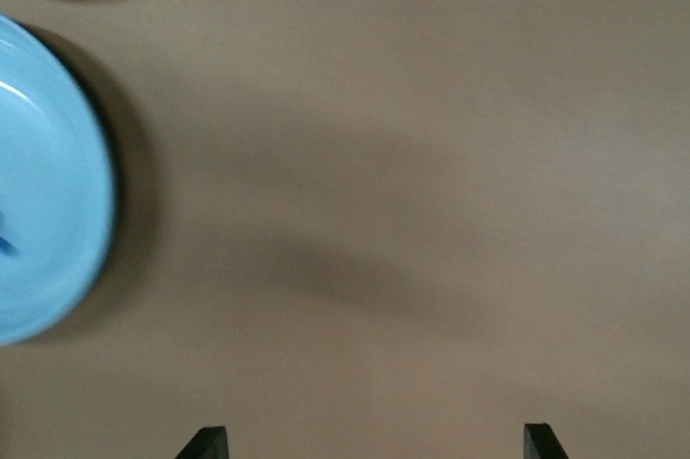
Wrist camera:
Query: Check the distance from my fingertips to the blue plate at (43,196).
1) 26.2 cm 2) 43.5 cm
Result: 1)
